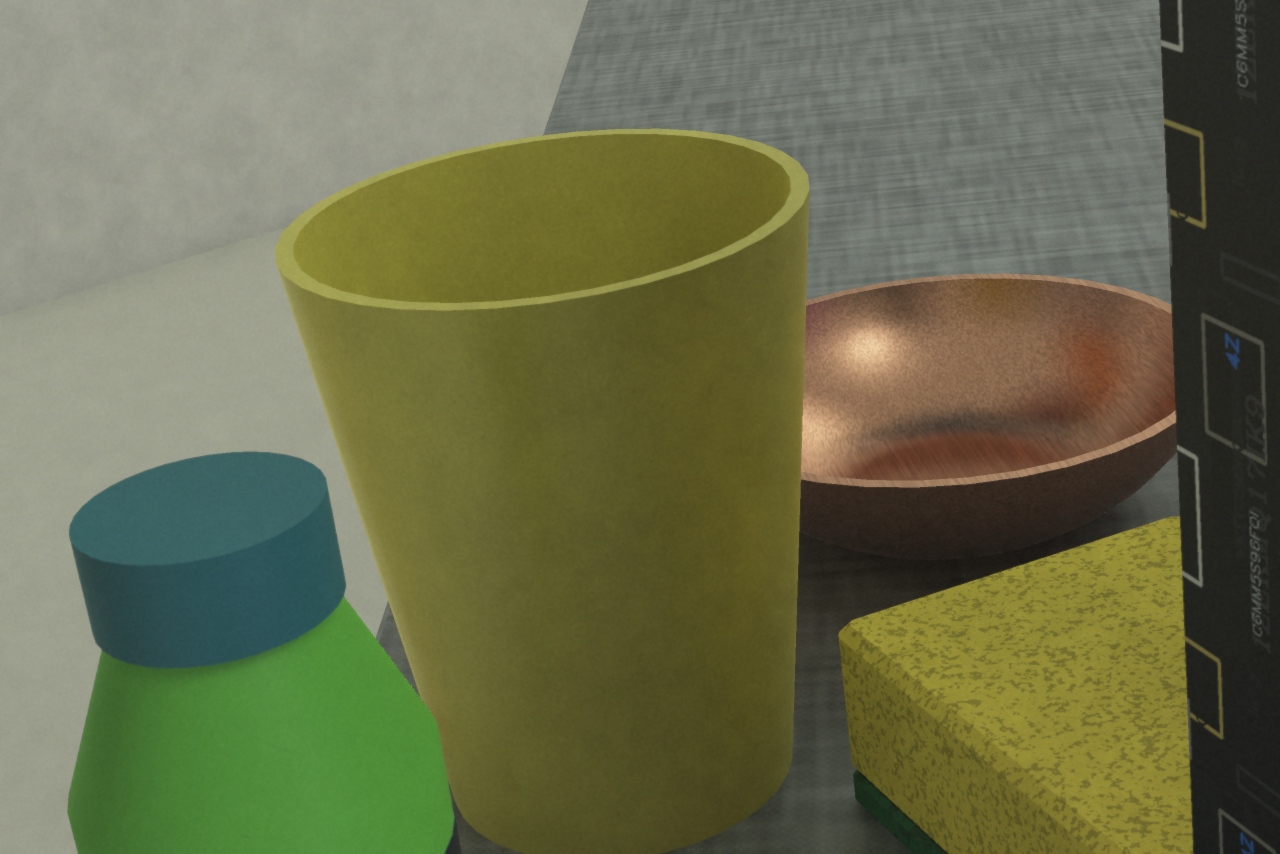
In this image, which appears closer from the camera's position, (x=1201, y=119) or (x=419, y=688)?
(x=1201, y=119)

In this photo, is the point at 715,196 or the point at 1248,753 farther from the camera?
the point at 715,196

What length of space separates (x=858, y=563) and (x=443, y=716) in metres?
0.120

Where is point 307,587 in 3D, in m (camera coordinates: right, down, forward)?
(-0.038, 0.018, 0.278)

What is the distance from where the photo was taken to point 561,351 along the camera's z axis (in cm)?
36.3

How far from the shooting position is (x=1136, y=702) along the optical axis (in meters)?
0.372

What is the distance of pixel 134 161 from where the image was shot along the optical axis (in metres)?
3.447

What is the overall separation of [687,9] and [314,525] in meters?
0.701

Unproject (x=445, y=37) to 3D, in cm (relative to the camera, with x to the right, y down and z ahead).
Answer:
(-29.3, -58.6, 367.6)

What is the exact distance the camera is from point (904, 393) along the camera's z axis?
0.554 metres

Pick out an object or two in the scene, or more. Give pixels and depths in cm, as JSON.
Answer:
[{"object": "bowl", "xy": [979, 411], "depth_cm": 54.9}]

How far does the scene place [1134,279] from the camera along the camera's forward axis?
2.065 feet

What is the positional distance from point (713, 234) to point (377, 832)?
17.4 cm

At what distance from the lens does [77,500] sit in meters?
2.765

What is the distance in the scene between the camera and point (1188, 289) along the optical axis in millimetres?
270

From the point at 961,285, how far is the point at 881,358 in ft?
0.081

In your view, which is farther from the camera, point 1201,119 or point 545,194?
point 545,194

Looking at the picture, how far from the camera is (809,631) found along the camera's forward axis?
0.478 m
